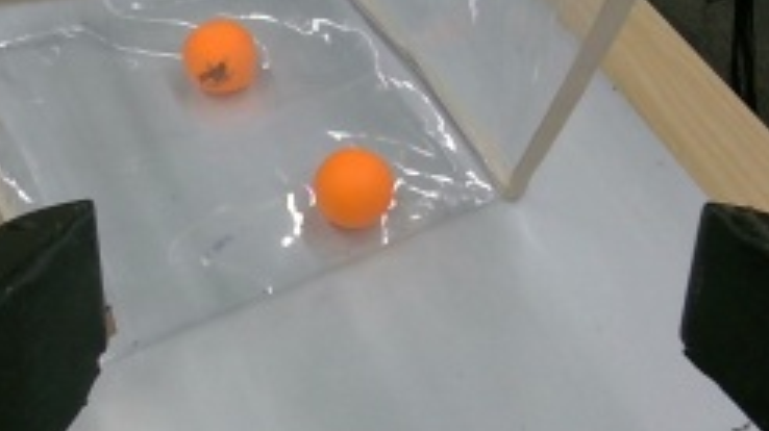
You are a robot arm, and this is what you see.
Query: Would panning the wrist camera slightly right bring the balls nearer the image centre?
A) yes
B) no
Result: B
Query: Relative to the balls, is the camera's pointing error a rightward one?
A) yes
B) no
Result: A
